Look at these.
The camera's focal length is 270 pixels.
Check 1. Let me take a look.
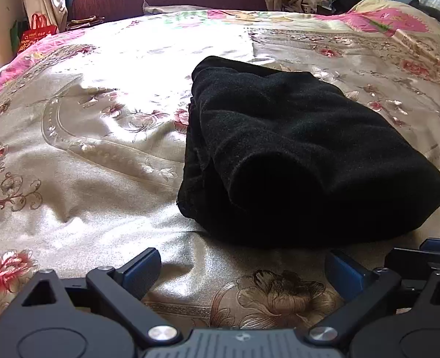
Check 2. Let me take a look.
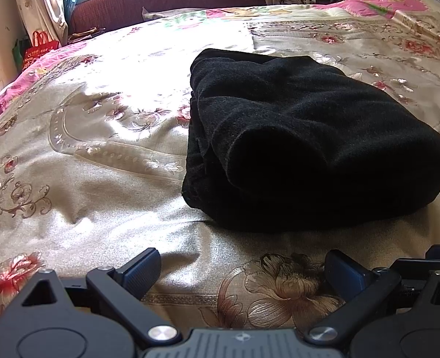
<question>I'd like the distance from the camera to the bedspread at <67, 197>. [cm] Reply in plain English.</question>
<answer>Around 25.6 centimeters.</answer>
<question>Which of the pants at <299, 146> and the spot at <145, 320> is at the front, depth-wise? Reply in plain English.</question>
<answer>The spot at <145, 320> sits closer.</answer>
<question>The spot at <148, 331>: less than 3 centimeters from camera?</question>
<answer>no</answer>
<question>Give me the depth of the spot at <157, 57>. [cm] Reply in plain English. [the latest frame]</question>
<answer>57.5 centimeters, roughly.</answer>
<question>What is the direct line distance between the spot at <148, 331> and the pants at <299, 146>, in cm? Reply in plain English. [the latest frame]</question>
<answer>Around 11.6 centimeters, point to point.</answer>
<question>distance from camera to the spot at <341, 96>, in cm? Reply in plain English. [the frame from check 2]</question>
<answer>Estimated at 22.1 centimeters.</answer>
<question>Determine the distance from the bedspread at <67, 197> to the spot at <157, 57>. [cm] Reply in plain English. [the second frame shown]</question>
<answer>Roughly 43.7 centimeters in a straight line.</answer>
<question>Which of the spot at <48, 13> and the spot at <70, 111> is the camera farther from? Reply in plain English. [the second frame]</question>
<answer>It would be the spot at <48, 13>.</answer>
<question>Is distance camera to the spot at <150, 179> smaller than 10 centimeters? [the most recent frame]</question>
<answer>no</answer>
